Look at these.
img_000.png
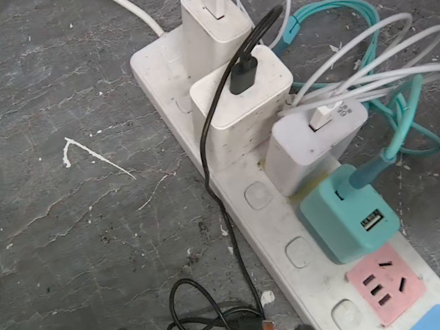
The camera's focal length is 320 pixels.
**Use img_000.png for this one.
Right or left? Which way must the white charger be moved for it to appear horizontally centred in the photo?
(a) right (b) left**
(b)

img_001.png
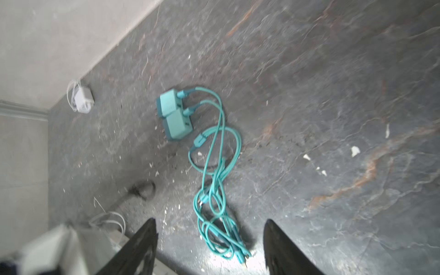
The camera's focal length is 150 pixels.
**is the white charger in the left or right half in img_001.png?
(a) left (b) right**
(a)

